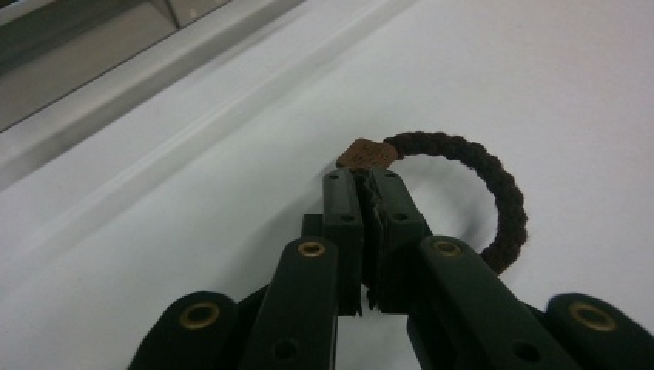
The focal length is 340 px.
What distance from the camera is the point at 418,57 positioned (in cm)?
16.1

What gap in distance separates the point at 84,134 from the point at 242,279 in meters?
0.095

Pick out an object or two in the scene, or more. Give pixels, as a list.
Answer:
- braided ring (494, 191)

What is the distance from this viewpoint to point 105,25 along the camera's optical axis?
16.5 cm

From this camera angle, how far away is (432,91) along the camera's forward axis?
15.3 centimetres

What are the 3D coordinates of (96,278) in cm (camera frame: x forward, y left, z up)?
(11.9, 8.3, -3.3)

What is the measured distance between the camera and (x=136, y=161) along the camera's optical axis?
0.137 metres

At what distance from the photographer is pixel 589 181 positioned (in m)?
0.137

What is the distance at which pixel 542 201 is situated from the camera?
0.134 meters

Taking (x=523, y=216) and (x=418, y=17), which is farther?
(x=418, y=17)

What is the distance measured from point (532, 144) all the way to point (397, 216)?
3.91 inches

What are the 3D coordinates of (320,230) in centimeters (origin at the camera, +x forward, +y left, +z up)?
(8.7, 0.2, -1.2)

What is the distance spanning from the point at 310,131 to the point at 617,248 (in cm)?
12.8

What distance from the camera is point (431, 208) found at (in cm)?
13.1

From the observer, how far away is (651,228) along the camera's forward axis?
130mm

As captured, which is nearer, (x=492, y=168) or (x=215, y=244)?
(x=492, y=168)

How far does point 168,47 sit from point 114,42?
1.05 inches

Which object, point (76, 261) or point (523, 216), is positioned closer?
point (523, 216)
